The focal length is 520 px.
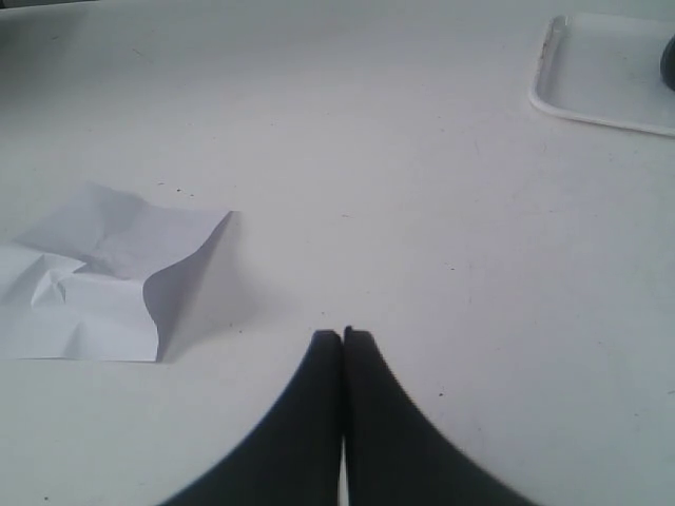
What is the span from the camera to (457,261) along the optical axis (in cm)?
30.9

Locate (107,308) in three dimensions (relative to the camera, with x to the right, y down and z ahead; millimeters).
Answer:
(-120, 41, 274)

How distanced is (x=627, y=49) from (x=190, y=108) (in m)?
0.405

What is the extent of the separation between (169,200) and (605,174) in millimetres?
303

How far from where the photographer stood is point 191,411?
0.813 ft

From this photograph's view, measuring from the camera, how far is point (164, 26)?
0.569 meters

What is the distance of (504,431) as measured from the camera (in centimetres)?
23.4

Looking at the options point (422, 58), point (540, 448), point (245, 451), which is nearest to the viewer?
point (245, 451)

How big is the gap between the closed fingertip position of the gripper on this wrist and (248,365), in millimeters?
156

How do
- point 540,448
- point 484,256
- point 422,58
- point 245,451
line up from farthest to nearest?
1. point 422,58
2. point 484,256
3. point 540,448
4. point 245,451

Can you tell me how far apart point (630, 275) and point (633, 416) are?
0.089 meters

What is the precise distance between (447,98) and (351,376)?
1.278ft

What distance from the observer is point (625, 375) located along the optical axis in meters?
0.252

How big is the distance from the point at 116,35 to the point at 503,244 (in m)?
0.465

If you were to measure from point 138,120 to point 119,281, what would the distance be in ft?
0.698

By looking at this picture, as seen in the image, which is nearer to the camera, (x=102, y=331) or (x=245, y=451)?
(x=245, y=451)

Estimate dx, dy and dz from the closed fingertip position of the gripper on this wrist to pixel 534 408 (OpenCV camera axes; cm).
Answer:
(9.0, 5.1, 12.2)

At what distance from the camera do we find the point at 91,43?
0.545 metres

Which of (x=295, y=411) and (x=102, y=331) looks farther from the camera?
(x=102, y=331)

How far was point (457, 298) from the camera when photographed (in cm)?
28.8

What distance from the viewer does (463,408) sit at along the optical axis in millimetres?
243

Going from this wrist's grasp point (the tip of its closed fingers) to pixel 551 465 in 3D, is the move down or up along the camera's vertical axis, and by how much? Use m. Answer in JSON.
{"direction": "down", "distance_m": 0.069}

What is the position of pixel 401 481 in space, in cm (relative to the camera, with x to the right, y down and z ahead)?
(0.8, 3.0, 6.3)

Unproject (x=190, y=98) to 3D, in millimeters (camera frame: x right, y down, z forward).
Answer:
(-128, -116, 461)

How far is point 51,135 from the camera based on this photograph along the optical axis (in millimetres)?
424

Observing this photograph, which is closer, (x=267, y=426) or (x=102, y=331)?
(x=267, y=426)

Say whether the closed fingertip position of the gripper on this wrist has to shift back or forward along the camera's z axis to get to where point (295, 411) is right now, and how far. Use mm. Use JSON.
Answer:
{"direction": "back", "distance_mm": 38}
